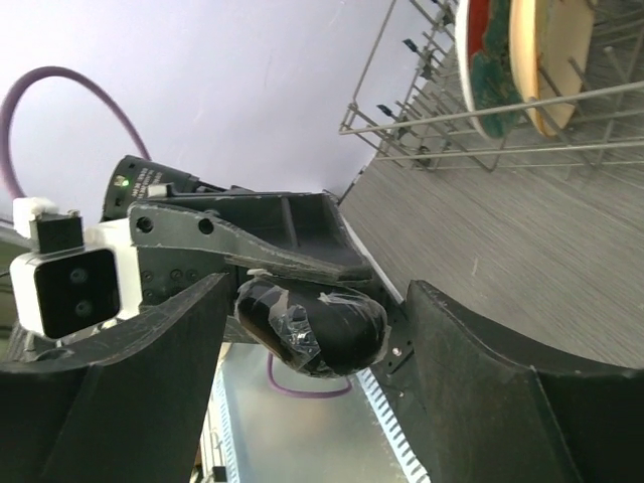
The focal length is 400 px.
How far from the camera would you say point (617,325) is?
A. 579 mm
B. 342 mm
B
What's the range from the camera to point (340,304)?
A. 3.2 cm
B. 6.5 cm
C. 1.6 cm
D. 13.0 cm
D
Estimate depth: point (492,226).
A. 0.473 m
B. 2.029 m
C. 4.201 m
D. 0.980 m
A
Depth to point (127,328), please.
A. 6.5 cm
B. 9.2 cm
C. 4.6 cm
B
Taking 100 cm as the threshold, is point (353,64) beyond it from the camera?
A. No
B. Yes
A
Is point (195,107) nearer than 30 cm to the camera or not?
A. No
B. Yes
A
